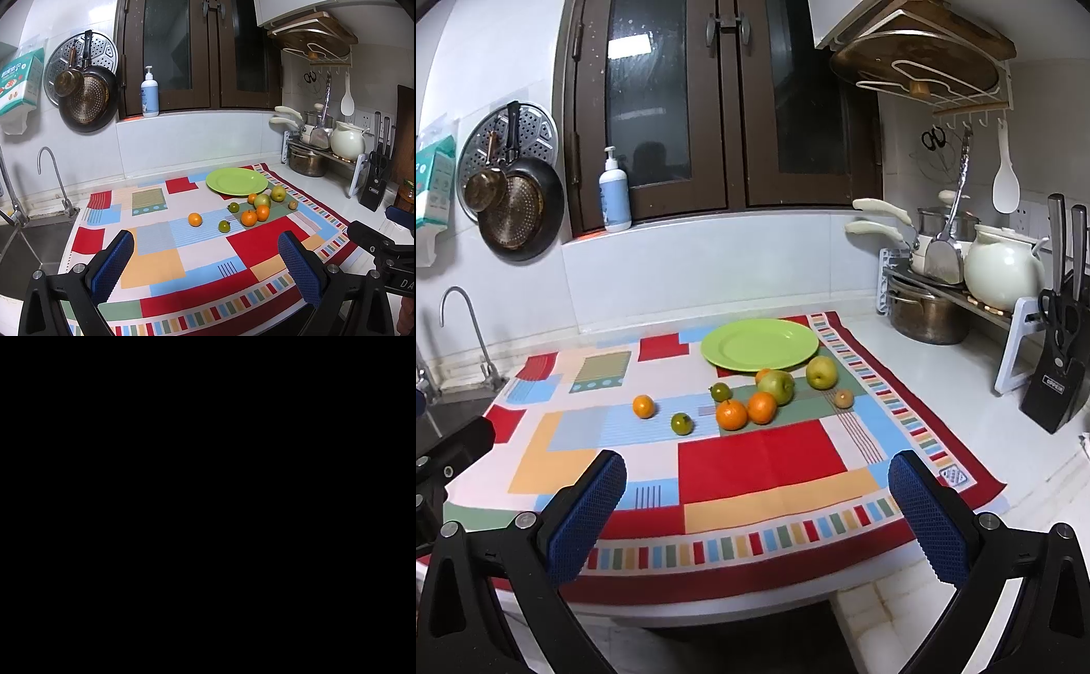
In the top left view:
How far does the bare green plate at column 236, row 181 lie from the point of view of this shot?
639 mm

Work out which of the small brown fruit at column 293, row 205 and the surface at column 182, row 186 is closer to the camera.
the small brown fruit at column 293, row 205

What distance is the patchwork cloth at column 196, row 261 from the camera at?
310 mm

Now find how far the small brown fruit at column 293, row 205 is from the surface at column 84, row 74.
749 mm

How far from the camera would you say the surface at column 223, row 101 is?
711 mm

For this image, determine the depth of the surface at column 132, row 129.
556 mm

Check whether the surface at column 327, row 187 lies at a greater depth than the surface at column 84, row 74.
yep

